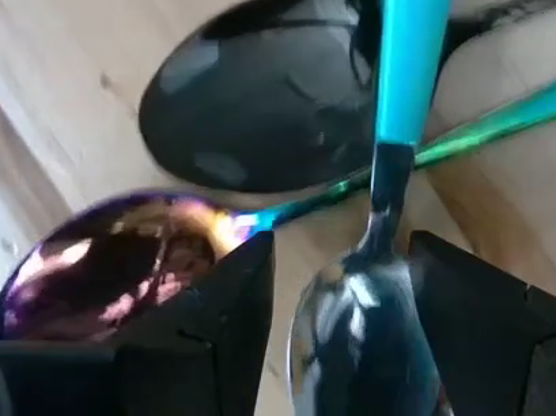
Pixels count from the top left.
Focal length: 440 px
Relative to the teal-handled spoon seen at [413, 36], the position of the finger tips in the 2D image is lower.
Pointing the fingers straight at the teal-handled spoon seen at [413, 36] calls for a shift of 12 mm right and 51 mm up.
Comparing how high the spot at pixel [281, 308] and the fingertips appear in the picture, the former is lower.
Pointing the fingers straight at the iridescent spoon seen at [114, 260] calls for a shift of 60 mm left and 4 mm down.
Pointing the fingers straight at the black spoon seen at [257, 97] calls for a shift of 22 mm left and 36 mm up.
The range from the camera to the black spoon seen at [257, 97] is 108 mm.
